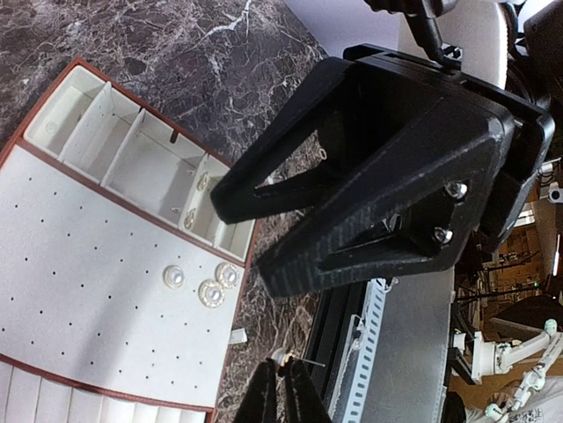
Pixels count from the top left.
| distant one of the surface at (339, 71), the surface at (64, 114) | the surface at (64, 114) |
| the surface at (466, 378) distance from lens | 67.0 cm |
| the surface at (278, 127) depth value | 10.7 cm |
